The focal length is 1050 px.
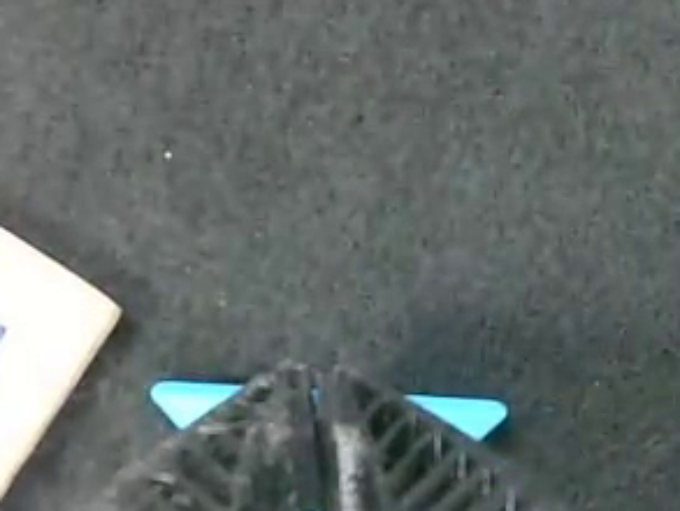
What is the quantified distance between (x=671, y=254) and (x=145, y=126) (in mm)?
77

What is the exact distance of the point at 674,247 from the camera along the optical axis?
15.1cm

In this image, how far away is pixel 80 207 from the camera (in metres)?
0.15

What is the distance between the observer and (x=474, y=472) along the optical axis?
110mm

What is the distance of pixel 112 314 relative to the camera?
0.15 m

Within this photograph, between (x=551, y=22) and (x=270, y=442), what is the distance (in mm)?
74

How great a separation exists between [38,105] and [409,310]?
0.193ft

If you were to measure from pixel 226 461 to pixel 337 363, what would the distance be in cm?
3.8

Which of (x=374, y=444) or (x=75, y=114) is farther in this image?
(x=75, y=114)

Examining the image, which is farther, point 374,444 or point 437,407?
point 437,407

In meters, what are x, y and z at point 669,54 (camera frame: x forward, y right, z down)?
(0.151, 0.048, -0.029)

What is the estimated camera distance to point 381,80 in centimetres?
15.0

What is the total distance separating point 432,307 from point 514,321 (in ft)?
0.04

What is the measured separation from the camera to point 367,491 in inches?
4.50

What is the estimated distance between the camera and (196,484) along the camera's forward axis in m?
0.11

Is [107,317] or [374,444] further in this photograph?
[107,317]

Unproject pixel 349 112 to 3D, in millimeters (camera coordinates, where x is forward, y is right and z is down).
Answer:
(150, 1, -20)

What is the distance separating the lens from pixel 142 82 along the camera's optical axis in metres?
0.15

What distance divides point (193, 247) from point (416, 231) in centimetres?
3.2

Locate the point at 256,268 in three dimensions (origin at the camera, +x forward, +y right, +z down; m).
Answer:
(0.150, -0.012, 0.002)

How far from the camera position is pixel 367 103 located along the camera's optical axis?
0.15m
